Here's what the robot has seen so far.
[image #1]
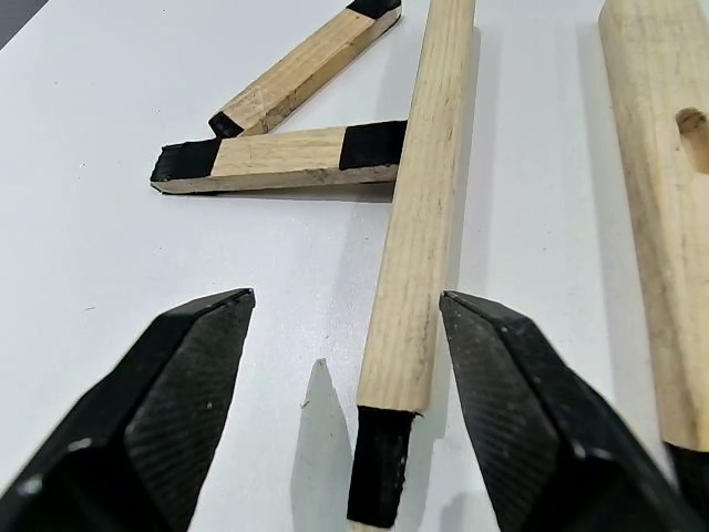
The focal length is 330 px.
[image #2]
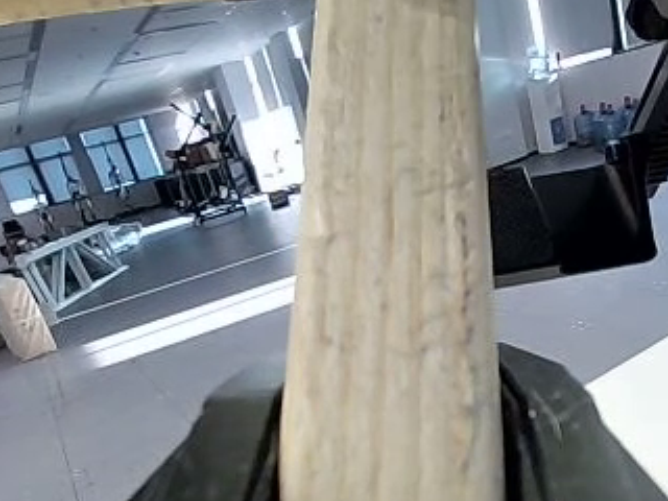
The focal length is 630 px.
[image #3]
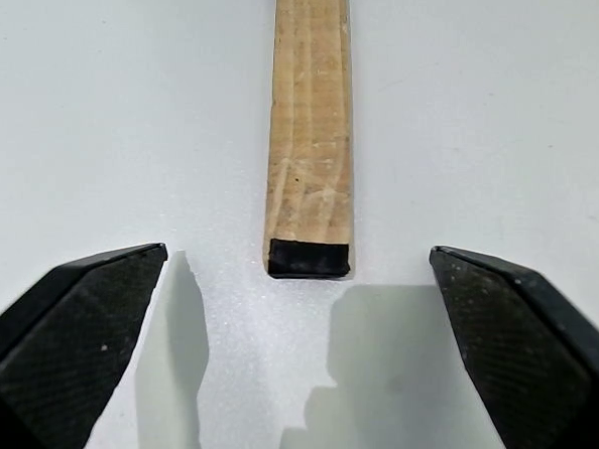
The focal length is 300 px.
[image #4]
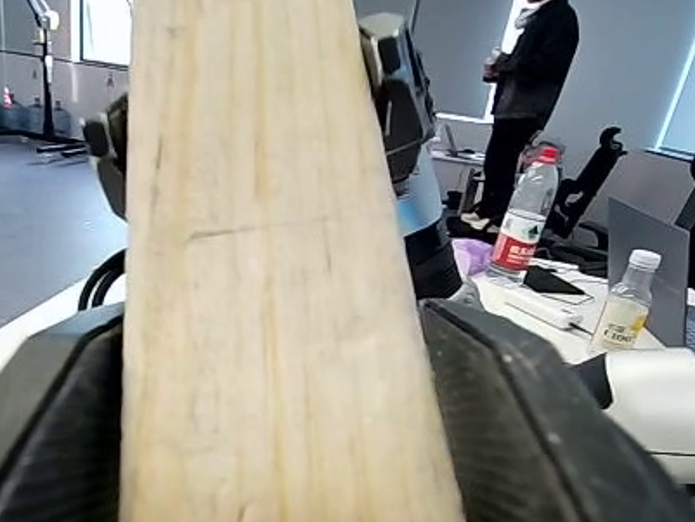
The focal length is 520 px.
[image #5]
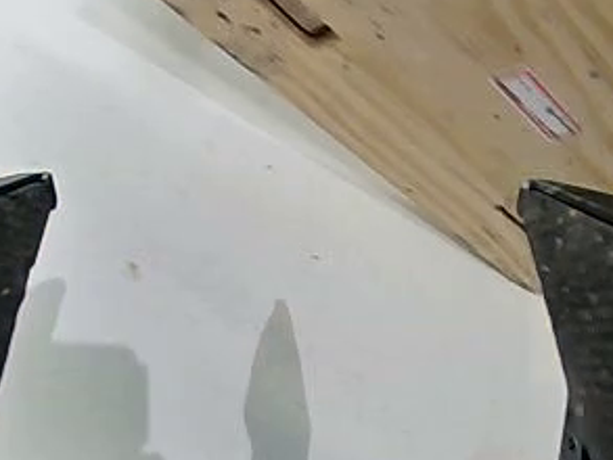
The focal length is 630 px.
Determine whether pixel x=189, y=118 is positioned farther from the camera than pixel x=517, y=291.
no
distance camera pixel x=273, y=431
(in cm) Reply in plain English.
Pixel x=273, y=431 lies at roughly 19.3 cm from the camera.
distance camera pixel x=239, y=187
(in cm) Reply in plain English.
Looking through the camera, pixel x=239, y=187 is about 21.7 cm away.
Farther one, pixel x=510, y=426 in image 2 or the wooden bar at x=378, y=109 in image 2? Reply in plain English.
Of pixel x=510, y=426 in image 2 and the wooden bar at x=378, y=109 in image 2, the one sitting further away is the wooden bar at x=378, y=109 in image 2.
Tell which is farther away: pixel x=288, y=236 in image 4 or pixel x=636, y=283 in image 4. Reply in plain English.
Between pixel x=288, y=236 in image 4 and pixel x=636, y=283 in image 4, the greater distance from the camera belongs to pixel x=636, y=283 in image 4.
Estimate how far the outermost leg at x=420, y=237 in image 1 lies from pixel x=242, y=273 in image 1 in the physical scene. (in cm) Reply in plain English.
The vector from pixel x=242, y=273 in image 1 to the outermost leg at x=420, y=237 in image 1 has a length of 8.1 cm.
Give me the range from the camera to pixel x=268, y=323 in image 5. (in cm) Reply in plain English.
From where the picture was taken, pixel x=268, y=323 in image 5 is about 20.5 cm away.
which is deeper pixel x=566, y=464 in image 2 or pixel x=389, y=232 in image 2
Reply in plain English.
Of pixel x=566, y=464 in image 2 and pixel x=389, y=232 in image 2, the more distant from the viewpoint is pixel x=389, y=232 in image 2.
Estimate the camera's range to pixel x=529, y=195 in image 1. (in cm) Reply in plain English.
The z-distance from the camera to pixel x=529, y=195 in image 1 is 14.5 cm.
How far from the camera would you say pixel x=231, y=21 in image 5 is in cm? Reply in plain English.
Looking through the camera, pixel x=231, y=21 in image 5 is about 18.5 cm away.
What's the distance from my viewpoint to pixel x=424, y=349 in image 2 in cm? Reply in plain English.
From where the picture was taken, pixel x=424, y=349 in image 2 is about 6.9 cm away.
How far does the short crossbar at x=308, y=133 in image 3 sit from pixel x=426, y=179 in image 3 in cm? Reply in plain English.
The Euclidean distance from pixel x=426, y=179 in image 3 to the short crossbar at x=308, y=133 in image 3 measures 4.8 cm.
